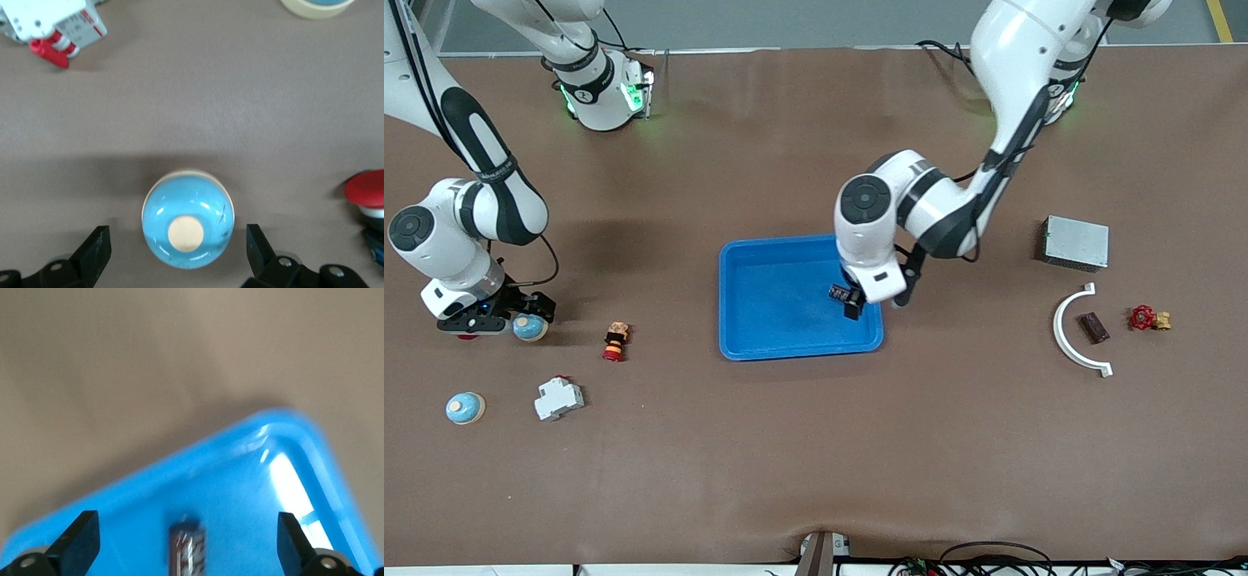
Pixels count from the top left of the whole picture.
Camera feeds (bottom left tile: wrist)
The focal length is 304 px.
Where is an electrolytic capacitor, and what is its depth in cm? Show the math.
Position in the image: (187, 561)
Endpoints: (168, 557), (205, 557)
Apparent size = 205 - 168 = 37 px
Actual size ≈ 2.8 cm
Distance from the camera = focal length · actual size / apparent size = 304 · 2.8 / 37 = 23.0 cm
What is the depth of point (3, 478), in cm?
24.8
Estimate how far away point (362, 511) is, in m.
0.244
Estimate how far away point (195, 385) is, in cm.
23.9
